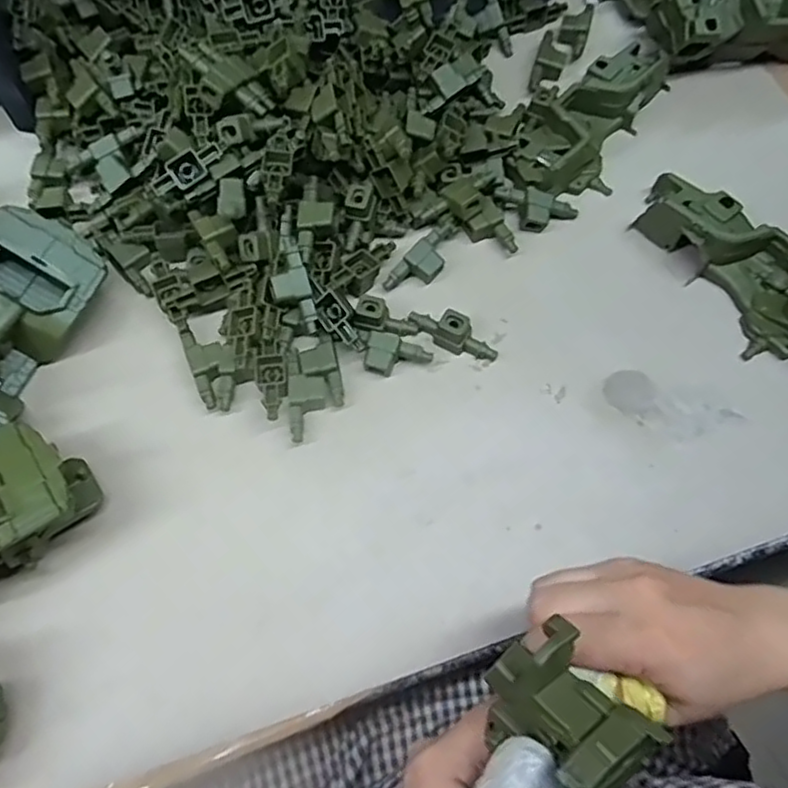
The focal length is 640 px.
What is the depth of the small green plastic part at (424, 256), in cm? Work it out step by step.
Opposite edges: (450, 222), (389, 290)
Real size ≈ 6.8 cm
Size in pixels = √((450 − 389)² + (290 − 222)²) = 91 px
Depth = focal length × real size ÷ size in pixels = 640 × 6.8 ÷ 91 = 47.8 cm
